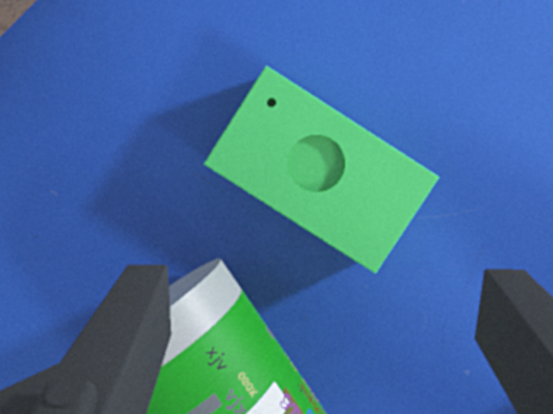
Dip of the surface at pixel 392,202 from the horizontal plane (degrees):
0
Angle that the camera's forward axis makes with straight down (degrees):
6
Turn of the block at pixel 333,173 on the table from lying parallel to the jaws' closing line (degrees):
32
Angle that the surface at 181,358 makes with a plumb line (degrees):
71
